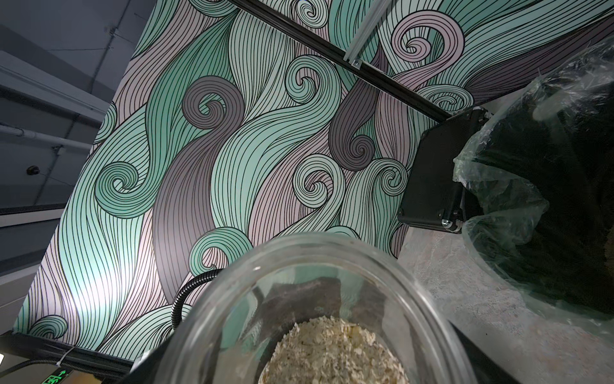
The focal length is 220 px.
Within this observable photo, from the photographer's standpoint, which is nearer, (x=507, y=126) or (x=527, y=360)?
(x=507, y=126)

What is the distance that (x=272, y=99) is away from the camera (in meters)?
0.667

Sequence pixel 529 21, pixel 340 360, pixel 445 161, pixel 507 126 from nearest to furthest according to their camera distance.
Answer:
pixel 340 360 → pixel 507 126 → pixel 529 21 → pixel 445 161

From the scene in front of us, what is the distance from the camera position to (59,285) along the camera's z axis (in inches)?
22.65

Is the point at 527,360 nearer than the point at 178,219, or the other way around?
the point at 527,360

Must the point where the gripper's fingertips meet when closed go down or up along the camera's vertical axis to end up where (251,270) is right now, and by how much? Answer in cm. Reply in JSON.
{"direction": "up", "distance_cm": 2.5}

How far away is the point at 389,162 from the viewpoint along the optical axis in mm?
744

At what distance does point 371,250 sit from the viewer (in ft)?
0.248

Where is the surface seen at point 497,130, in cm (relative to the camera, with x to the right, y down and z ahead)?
(20.7, -6.2, 24.1)

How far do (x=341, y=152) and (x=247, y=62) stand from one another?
386 millimetres

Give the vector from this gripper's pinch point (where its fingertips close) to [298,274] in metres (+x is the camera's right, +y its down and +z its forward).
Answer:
(-0.006, -0.021, -0.013)

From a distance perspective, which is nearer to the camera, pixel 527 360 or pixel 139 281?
pixel 527 360

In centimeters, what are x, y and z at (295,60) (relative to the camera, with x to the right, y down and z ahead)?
(-5.2, -38.1, 67.8)

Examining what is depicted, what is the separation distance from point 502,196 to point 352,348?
0.803 ft

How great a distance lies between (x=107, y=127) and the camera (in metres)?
0.587

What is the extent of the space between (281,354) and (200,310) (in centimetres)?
2.8

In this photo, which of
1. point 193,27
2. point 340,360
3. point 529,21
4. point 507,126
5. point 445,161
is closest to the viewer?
point 340,360

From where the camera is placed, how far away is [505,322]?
364 millimetres

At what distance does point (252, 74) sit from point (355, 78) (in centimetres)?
33.2

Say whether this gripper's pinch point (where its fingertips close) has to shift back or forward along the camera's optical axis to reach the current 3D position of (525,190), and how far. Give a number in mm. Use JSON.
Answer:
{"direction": "forward", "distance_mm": 127}

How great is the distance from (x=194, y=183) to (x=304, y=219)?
34.4 centimetres

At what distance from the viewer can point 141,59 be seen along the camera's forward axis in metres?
0.598

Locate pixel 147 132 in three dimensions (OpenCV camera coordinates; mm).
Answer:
(-465, -149, 606)

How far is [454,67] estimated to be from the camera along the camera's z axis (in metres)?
0.566

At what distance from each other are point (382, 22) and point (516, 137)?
0.450 metres

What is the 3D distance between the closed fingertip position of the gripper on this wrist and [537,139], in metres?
0.301

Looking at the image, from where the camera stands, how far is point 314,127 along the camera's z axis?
694 mm
